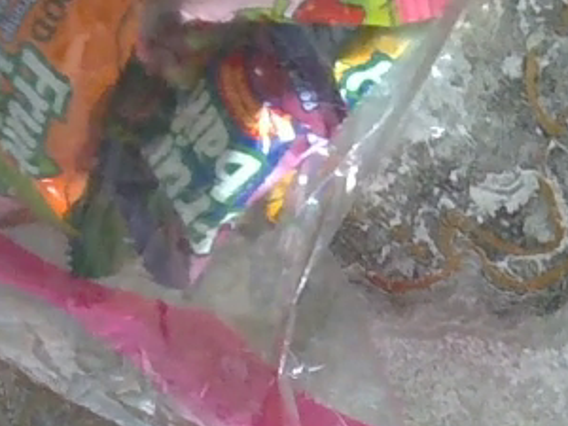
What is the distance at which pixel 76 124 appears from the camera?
4.10 inches

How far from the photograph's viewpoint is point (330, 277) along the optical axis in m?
0.136

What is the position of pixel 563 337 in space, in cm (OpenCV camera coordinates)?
(4.6, 2.1, 11.6)

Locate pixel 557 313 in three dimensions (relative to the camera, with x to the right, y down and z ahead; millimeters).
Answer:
(45, 16, 116)

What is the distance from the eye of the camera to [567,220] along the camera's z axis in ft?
0.365

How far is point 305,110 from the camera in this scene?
0.318 ft

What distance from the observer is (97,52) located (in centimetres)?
9.8

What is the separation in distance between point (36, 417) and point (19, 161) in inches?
3.99

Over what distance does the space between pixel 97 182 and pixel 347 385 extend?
0.202 feet

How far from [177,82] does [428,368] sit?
67mm

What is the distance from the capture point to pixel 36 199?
0.374 ft

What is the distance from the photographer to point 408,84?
0.115m

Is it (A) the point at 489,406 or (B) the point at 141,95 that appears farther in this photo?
(A) the point at 489,406

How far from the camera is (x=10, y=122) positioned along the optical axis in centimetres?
10.7

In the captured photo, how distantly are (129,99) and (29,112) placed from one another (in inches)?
0.53

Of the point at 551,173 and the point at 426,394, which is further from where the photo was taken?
the point at 426,394

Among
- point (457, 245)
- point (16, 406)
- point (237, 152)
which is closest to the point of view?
point (237, 152)

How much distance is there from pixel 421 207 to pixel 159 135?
1.77 inches

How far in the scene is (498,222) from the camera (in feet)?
0.384

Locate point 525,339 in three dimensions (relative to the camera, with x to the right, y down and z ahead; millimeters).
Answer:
(41, 21, 120)

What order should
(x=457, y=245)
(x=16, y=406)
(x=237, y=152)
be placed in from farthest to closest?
(x=16, y=406), (x=457, y=245), (x=237, y=152)
